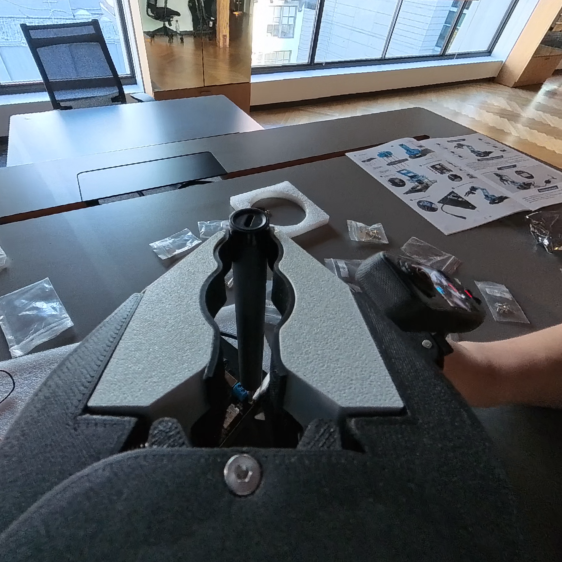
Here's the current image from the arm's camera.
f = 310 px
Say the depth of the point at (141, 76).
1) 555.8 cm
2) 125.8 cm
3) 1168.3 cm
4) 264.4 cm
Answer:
4)
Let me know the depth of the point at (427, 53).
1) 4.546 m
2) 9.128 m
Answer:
1)
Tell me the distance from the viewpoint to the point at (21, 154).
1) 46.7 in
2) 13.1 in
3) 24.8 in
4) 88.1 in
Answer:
1)
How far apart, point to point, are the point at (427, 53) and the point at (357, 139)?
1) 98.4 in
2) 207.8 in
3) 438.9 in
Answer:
2)
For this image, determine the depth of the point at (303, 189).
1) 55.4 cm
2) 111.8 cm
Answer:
1)
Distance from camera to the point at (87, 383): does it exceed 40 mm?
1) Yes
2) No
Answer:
1)
